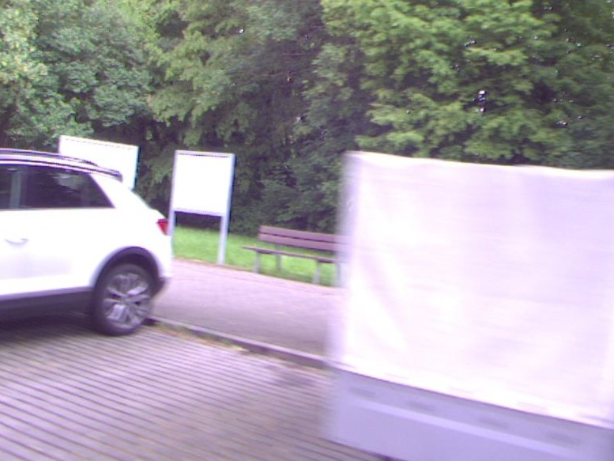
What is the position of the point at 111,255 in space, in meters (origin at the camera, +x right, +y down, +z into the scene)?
(-1.73, 0.22, 7.16)

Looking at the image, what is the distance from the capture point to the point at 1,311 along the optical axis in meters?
6.26

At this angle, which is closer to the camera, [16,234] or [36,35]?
[16,234]

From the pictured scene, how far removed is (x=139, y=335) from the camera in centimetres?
756

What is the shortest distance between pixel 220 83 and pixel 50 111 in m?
6.48

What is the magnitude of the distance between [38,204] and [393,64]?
46.2 ft

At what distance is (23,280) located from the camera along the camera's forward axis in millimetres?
6482

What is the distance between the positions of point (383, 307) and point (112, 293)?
15.1 feet

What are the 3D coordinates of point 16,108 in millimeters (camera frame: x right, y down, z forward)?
(-10770, -4374, 30281)

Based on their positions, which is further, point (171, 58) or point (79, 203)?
point (171, 58)

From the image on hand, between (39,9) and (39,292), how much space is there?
25060mm

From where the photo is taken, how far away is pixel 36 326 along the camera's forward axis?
7616 millimetres

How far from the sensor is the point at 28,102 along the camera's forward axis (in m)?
31.2

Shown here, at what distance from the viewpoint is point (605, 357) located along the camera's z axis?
266 centimetres

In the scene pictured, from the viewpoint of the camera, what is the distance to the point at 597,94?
62.3 feet

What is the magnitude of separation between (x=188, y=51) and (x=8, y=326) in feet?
83.4

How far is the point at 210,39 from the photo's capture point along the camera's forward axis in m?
33.4

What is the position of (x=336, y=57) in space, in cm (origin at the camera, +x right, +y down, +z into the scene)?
(81, -449, 2100)

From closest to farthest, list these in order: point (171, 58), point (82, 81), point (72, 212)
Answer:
point (72, 212) < point (82, 81) < point (171, 58)

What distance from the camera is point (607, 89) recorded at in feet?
60.3

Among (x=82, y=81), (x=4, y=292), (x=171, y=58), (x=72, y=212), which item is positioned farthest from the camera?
(x=171, y=58)

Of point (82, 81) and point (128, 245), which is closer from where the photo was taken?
point (128, 245)

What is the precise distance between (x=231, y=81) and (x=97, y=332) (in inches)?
835
